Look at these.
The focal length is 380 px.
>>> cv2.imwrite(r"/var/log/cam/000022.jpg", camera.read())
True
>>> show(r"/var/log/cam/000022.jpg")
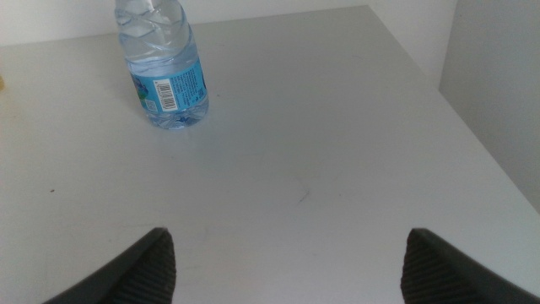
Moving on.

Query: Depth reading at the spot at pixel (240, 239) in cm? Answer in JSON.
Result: {"result_cm": 27.0}
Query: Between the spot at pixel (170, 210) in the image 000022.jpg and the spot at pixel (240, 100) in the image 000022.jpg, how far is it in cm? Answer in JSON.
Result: {"result_cm": 16.7}
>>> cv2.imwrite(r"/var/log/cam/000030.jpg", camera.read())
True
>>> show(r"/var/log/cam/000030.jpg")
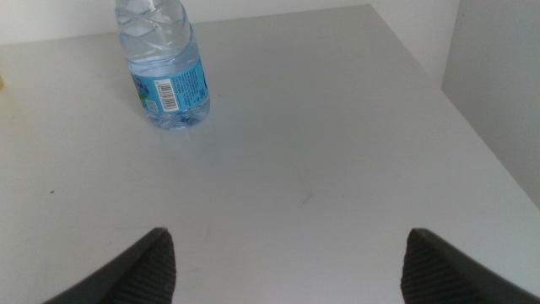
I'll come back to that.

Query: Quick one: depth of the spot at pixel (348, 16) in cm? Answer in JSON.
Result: {"result_cm": 59.0}
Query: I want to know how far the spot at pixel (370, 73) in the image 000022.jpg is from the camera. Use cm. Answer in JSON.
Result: {"result_cm": 44.6}
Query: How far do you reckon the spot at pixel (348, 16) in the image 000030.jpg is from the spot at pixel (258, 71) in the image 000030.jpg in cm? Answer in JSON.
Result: {"result_cm": 21.3}
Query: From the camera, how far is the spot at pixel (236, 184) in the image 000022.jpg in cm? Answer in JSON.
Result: {"result_cm": 31.5}
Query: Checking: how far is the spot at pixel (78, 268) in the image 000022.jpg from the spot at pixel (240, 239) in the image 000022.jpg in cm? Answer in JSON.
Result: {"result_cm": 11.1}
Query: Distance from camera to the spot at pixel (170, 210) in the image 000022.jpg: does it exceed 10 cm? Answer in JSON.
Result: {"result": true}
